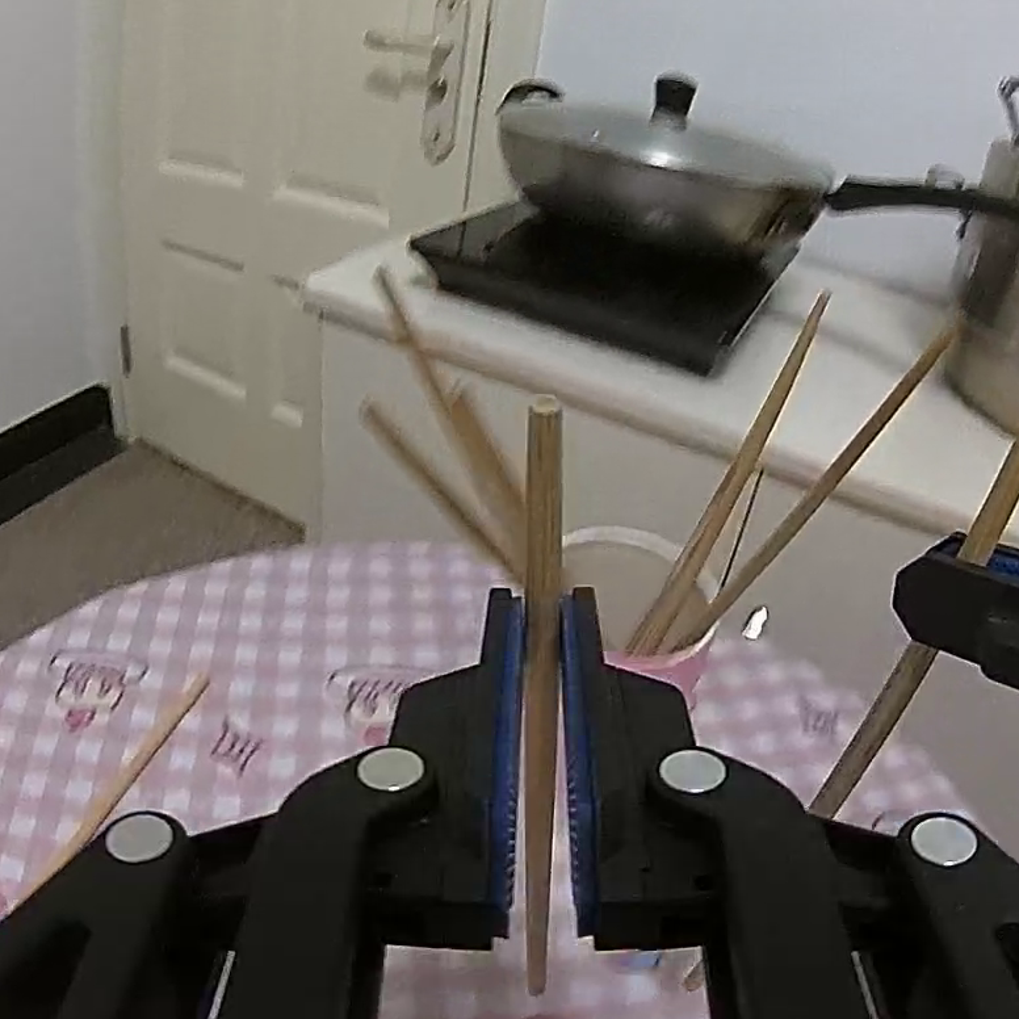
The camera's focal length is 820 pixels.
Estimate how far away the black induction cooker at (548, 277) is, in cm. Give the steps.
Actual size ≈ 29.0 cm
Edges: (412, 255), (760, 313)
Apparent size = √((760 - 412)² + (313 - 255)²) = 353 px
Distance = focal length · actual size / apparent size = 820 · 29.0 / 353 = 67.4 cm
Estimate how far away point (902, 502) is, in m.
0.51
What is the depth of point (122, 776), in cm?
30.8
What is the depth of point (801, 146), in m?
0.90
